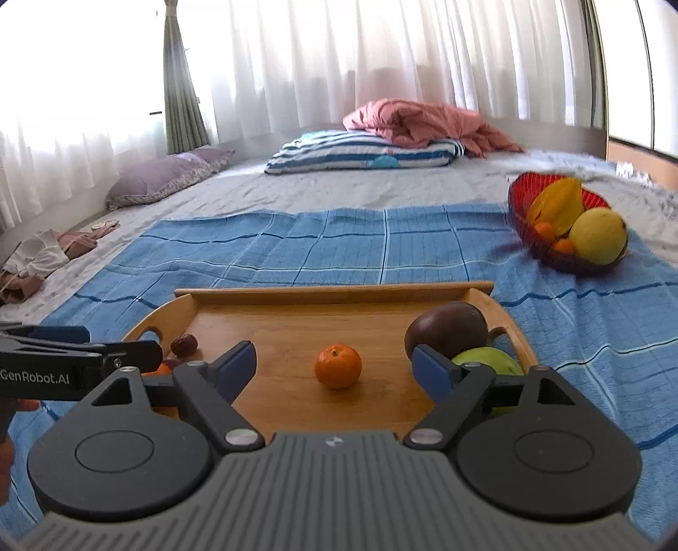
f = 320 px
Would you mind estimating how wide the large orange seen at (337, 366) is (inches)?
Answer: Around 1.4 in, I'd say.
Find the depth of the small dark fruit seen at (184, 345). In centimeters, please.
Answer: Roughly 28.2 cm from the viewpoint.
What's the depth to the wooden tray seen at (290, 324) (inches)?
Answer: That's 12.6 in.
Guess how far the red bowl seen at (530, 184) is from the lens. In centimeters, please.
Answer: Close to 43.9 cm.
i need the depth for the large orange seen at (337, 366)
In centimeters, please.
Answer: It's roughly 23.0 cm from the lens.
